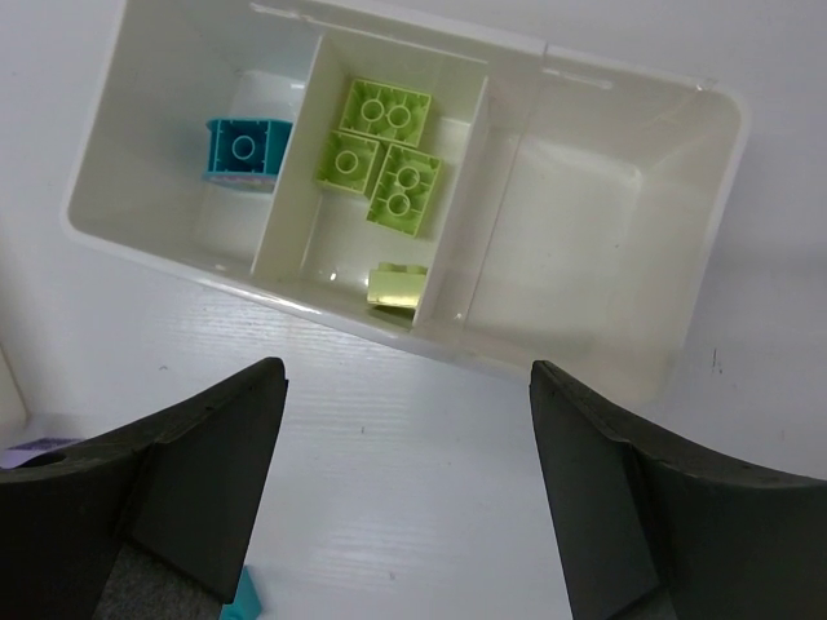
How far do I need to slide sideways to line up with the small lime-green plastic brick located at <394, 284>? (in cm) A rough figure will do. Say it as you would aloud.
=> Left: one centimetre.
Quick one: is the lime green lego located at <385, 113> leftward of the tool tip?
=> Yes.
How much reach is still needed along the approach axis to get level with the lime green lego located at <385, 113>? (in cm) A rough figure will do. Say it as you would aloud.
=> Nineteen centimetres.
